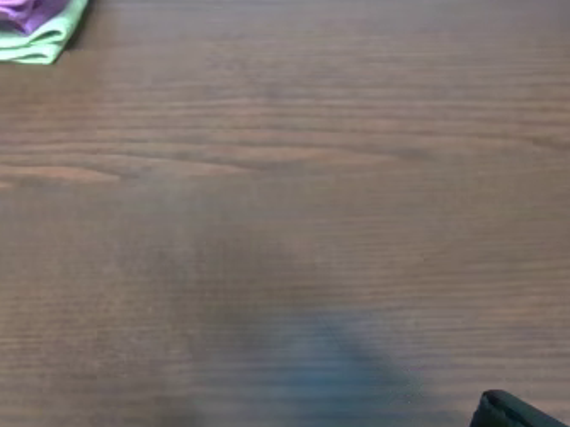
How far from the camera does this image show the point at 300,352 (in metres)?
0.243

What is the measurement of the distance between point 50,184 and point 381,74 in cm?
23.1

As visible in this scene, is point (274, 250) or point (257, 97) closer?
point (274, 250)

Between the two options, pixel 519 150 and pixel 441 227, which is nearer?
pixel 441 227

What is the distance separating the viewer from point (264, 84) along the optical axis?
0.376 metres

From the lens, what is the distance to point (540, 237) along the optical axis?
0.298 meters

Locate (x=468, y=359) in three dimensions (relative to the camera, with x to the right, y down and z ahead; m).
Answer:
(0.078, 0.063, 0.248)

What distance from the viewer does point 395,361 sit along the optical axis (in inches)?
9.61

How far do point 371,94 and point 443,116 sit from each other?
4.7cm

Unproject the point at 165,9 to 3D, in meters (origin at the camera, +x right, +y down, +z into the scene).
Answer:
(-0.097, -0.165, 0.440)

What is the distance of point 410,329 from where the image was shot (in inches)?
10.08

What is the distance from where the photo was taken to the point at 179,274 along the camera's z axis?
26.5 centimetres

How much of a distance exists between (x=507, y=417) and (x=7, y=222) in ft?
0.872

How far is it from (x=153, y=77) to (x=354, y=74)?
0.138 meters

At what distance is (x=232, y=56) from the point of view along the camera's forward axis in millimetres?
397

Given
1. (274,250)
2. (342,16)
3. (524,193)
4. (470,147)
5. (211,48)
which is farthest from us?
(342,16)

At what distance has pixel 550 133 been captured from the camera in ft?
1.166

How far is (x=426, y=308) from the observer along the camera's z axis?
26.4 cm

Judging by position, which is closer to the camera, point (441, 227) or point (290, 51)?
point (441, 227)

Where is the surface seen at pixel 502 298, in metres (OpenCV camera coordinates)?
(0.100, 0.040, 0.271)

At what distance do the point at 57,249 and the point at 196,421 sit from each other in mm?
116

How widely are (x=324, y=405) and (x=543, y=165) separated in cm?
19.9

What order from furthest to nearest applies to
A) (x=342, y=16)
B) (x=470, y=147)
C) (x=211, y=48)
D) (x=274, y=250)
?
1. (x=342, y=16)
2. (x=211, y=48)
3. (x=470, y=147)
4. (x=274, y=250)
